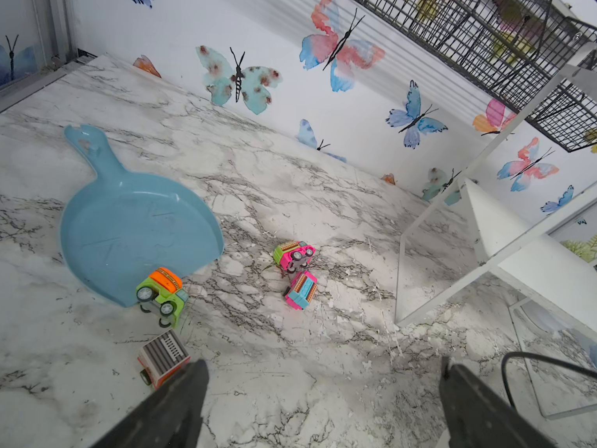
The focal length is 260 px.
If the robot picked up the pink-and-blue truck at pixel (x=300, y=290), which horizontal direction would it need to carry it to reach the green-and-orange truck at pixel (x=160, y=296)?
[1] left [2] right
1

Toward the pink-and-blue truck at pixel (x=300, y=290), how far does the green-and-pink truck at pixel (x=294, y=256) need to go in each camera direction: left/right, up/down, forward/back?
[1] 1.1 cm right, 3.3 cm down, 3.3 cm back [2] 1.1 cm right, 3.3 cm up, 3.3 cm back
1

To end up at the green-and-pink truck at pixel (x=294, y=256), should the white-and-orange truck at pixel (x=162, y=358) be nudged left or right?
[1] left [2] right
2

